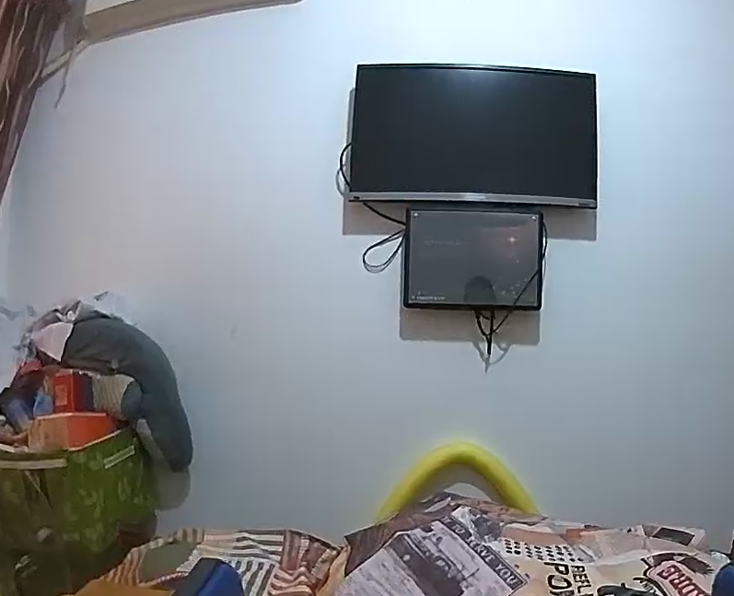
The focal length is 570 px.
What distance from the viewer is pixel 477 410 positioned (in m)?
1.649

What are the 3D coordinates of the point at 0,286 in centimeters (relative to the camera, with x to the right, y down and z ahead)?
(-142.8, -11.4, 186.1)

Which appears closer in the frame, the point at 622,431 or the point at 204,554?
the point at 204,554

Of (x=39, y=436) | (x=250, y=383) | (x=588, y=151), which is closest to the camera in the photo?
(x=39, y=436)

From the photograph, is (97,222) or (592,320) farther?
(97,222)

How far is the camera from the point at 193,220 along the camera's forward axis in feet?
5.862

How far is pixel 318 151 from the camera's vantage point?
5.706 feet

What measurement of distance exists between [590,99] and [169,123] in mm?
1361

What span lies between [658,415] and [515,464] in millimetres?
488

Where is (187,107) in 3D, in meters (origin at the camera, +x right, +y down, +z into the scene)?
(-0.631, -0.665, 1.809)

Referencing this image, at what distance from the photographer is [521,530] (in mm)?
871

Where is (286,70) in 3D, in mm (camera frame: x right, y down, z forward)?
(-287, -756, 1764)

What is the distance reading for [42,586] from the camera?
4.531 feet

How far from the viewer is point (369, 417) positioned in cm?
169.0

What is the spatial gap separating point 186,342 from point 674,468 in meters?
1.638

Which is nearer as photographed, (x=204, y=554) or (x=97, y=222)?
(x=204, y=554)

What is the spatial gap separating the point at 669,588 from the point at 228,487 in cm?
141.2

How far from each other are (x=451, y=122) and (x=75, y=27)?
157.1 centimetres

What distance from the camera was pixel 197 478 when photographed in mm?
1752

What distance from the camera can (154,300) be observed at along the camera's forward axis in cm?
179.5

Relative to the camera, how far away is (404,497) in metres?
1.635

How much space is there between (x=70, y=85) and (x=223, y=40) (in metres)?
0.656

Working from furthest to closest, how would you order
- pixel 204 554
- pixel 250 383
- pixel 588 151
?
pixel 250 383, pixel 588 151, pixel 204 554
